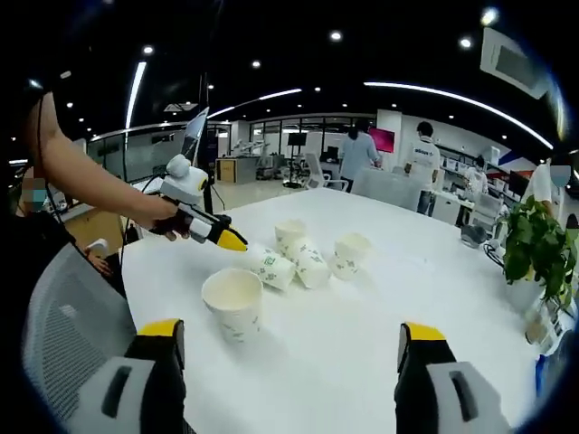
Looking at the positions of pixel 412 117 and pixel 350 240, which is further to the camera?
pixel 412 117

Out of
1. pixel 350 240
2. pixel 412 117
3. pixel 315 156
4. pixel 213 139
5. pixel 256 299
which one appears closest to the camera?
pixel 256 299

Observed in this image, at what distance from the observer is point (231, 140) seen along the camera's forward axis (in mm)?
5467

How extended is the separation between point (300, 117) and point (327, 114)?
851 mm

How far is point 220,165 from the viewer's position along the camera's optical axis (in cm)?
495.9

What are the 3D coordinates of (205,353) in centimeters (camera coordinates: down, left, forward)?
(16.9, 11.6, 20.4)

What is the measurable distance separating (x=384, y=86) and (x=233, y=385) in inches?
180.49

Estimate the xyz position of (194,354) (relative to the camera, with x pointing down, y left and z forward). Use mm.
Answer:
(170, 131, 198)

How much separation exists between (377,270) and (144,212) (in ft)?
1.639

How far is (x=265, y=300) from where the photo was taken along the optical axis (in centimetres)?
31.8

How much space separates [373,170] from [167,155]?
607.1 centimetres

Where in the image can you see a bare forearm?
(86, 180)

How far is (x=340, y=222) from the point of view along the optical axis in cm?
69.1

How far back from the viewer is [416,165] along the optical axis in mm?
1838

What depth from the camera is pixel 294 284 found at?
365mm

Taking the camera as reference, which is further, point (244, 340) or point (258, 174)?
point (258, 174)

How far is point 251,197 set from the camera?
12.362 feet

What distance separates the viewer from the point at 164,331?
0.076m
